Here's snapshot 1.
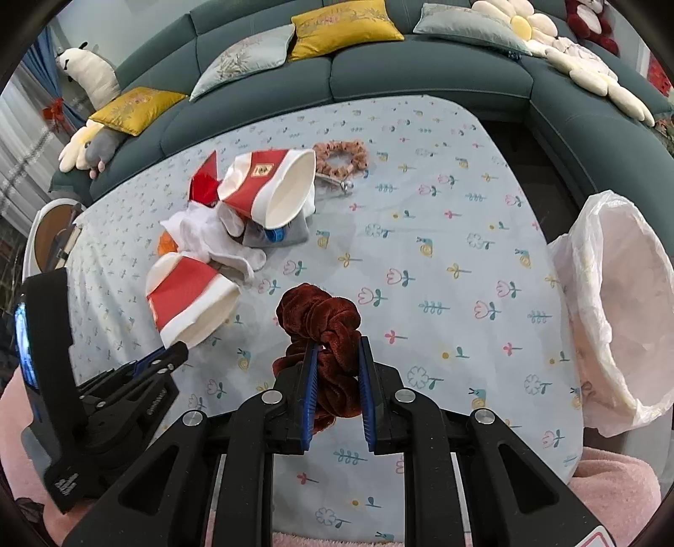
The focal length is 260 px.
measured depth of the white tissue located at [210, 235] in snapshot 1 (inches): 9.7
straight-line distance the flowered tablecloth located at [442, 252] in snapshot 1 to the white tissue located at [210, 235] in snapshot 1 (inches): 9.0
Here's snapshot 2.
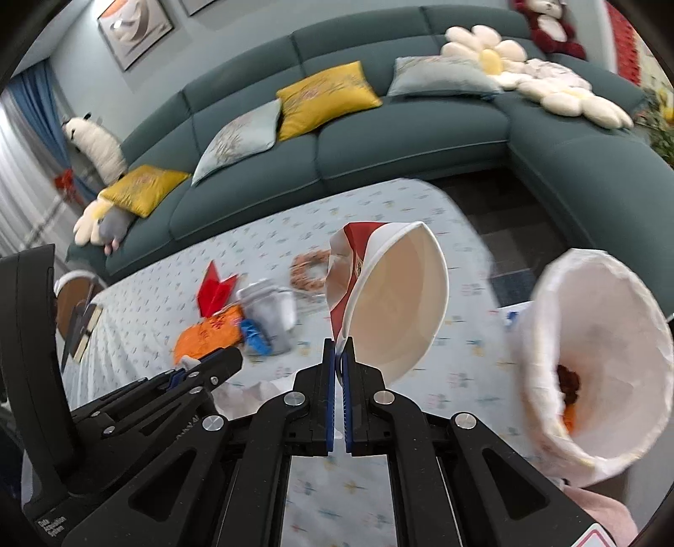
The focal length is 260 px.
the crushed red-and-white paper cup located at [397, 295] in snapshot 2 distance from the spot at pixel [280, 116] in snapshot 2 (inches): 46.9
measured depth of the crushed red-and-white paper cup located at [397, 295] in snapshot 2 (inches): 6.0
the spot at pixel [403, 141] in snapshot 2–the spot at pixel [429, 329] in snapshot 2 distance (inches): 30.4
